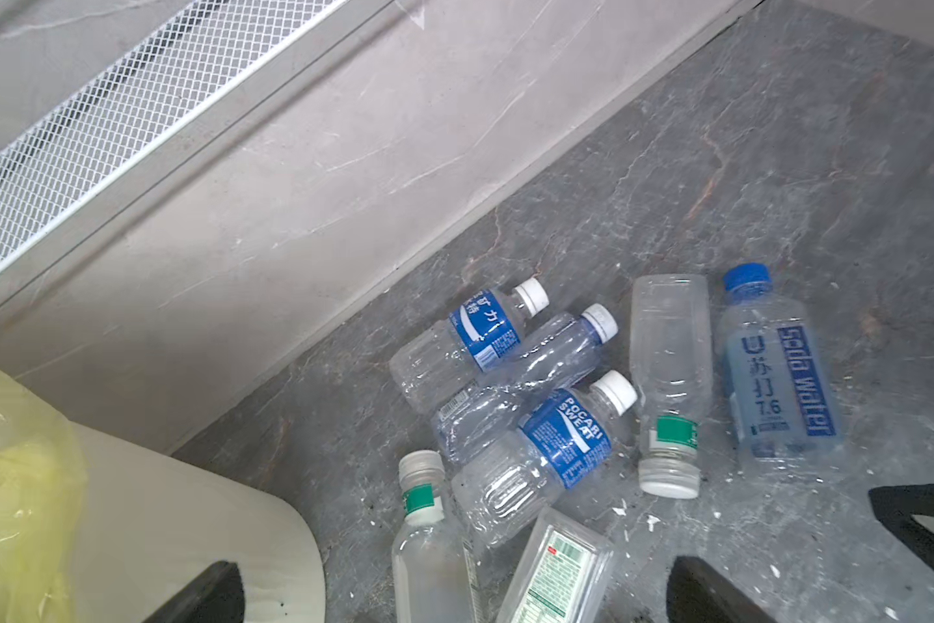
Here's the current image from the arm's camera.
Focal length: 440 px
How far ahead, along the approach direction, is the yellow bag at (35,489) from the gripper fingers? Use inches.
3 inches.

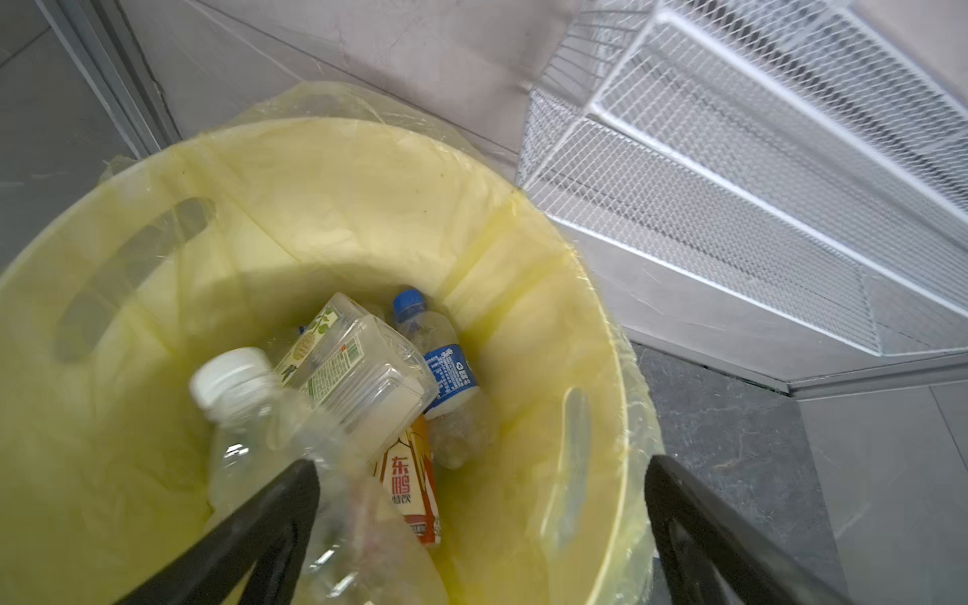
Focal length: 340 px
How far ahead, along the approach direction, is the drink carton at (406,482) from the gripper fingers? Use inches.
3 inches.

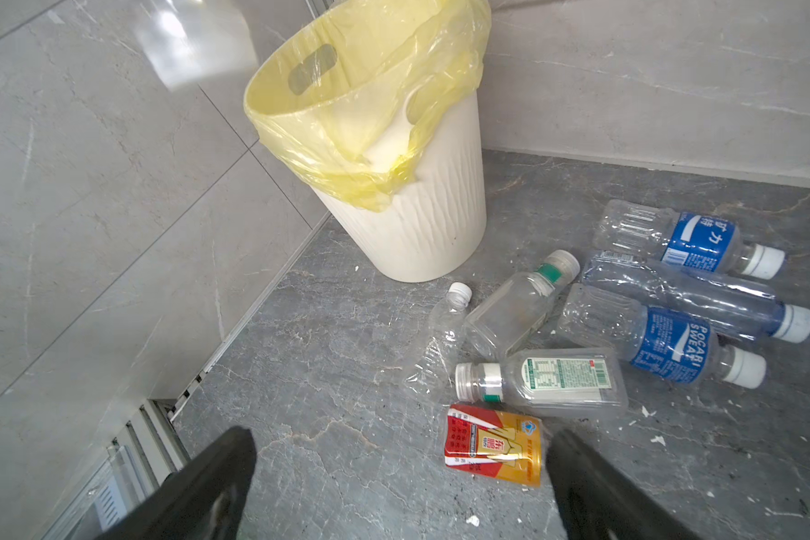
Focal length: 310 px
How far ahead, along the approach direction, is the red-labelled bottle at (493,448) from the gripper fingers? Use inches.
5 inches.

